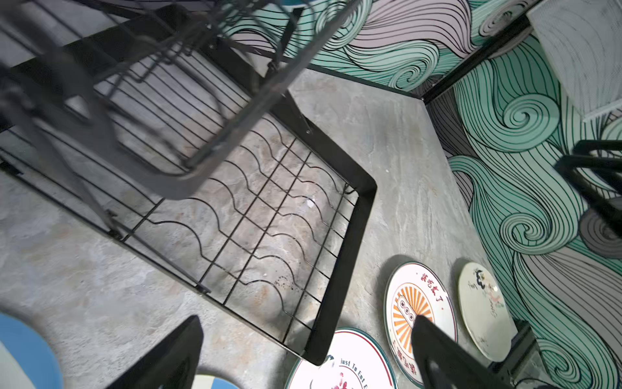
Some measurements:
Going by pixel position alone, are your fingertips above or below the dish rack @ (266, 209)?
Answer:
The fingertips appear below the dish rack @ (266, 209) in the camera image.
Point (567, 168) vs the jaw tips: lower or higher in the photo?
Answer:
In the photo, point (567, 168) appears higher than the jaw tips.
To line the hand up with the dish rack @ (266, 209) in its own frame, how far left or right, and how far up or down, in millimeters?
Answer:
In the end effector's frame, pointing the fingers straight at the dish rack @ (266, 209) calls for a shift of 61 millimetres left and 77 millimetres down.
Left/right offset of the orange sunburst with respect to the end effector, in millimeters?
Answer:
204 millimetres right.
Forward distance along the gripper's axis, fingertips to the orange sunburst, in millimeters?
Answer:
Roughly 229 millimetres ahead of the tips.
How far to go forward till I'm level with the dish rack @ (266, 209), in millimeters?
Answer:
Roughly 227 millimetres ahead of the tips.
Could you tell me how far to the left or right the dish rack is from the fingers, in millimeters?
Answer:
61 millimetres left to line up with the dish rack.
